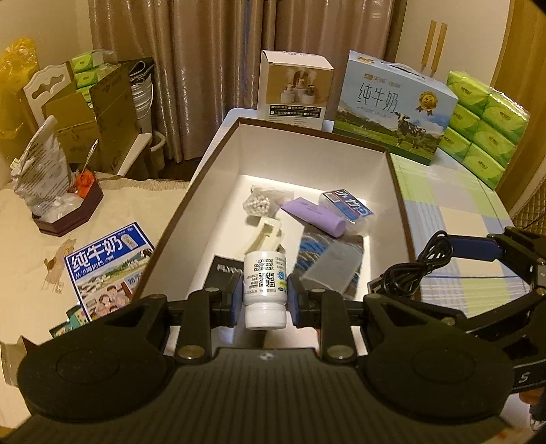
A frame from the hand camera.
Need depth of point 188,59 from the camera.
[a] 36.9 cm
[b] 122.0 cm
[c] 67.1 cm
b
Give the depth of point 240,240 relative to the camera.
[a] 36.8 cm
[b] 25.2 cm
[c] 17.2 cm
a
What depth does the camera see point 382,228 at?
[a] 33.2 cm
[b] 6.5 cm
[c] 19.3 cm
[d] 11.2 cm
a
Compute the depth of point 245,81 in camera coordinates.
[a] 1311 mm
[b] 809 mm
a
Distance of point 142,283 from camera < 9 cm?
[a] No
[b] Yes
a
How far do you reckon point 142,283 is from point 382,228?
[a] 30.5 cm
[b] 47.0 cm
a
